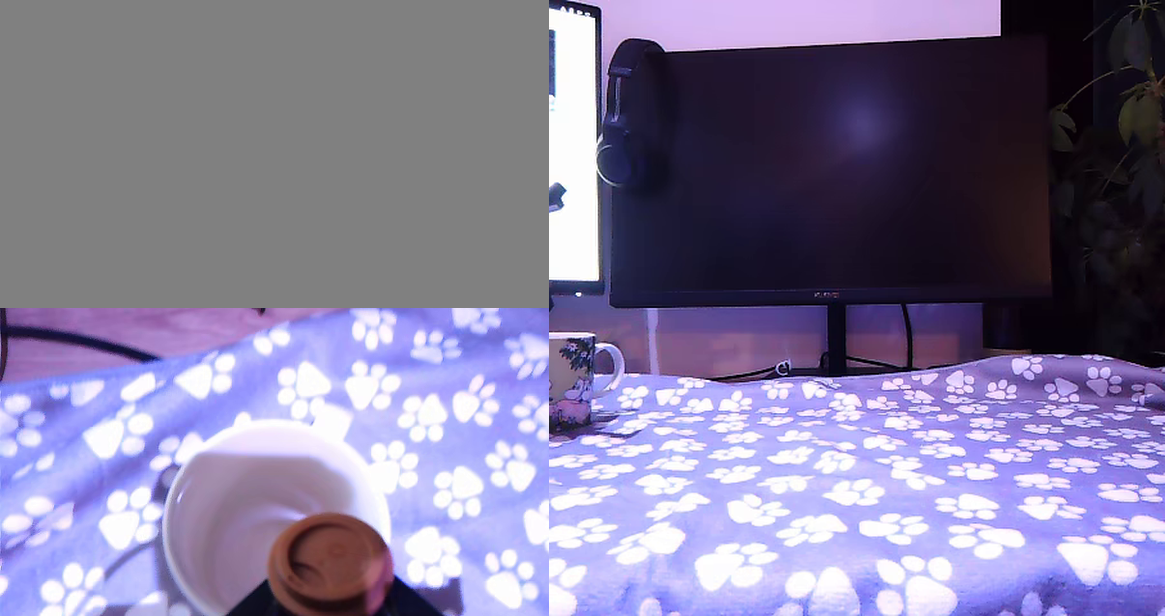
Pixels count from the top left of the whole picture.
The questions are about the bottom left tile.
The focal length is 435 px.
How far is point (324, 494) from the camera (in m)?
0.198
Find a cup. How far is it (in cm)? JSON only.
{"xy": [274, 517], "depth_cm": 21.7}
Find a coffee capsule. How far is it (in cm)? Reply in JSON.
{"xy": [330, 574], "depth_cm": 9.1}
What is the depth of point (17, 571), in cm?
21.1
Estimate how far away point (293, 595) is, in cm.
9.1
